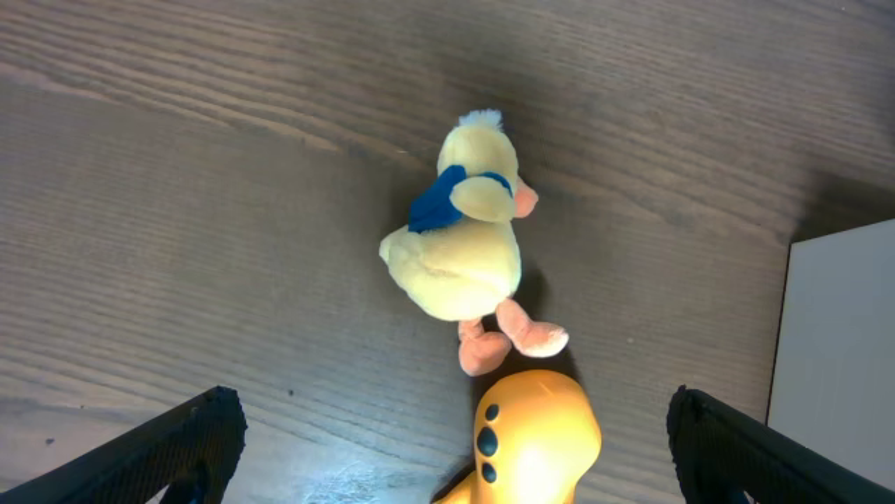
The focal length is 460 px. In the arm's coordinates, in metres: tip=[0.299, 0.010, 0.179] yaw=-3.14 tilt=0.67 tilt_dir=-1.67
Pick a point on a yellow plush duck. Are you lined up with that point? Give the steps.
Yellow plush duck: pixel (449, 254)
Spot straight below the gripper: (423, 371)
Gap right in the picture ≈ 0.010 m
Gap up in the picture ≈ 0.060 m
Picture right, in the arm's axes = (cos(yaw), sin(yaw)) = (cos(-3.14), sin(-3.14)) = (-1.000, -0.002)
Picture up, in the arm's axes = (-sin(yaw), cos(yaw)) = (0.002, -1.000)
Move = gap right × picture right + gap up × picture up = 0.010 × (-1.000, -0.002) + 0.060 × (0.002, -1.000) = (-0.010, -0.060) m
Target = tip + move = (0.299, 0.010) + (-0.010, -0.060) = (0.289, -0.050) m
Length of the move = √((-0.010)² + (-0.060)²) = 0.061 m
Lined up (within 0.02 m)? 0.061 ≥ 0.02, so no
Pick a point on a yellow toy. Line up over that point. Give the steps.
Yellow toy: pixel (539, 440)
Spot straight below the gripper: (423, 371)
Gap right in the picture ≈ 0.055 m
Gap up in the picture ≈ -0.029 m
Picture right, in the arm's axes = (cos(yaw), sin(yaw)) = (cos(-3.14), sin(-3.14)) = (-1.000, -0.002)
Picture up, in the arm's axes = (-sin(yaw), cos(yaw)) = (0.002, -1.000)
Move = gap right × picture right + gap up × picture up = 0.055 × (-1.000, -0.002) + (-0.029) × (0.002, -1.000) = (-0.055, 0.029) m
Target = tip + move = (0.299, 0.010) + (-0.055, 0.029) = (0.244, 0.039) m
Length of the move = √((-0.055)² + 0.029²) = 0.062 m
Already lined up (within 0.02 m)? 0.062 ≥ 0.02, so no
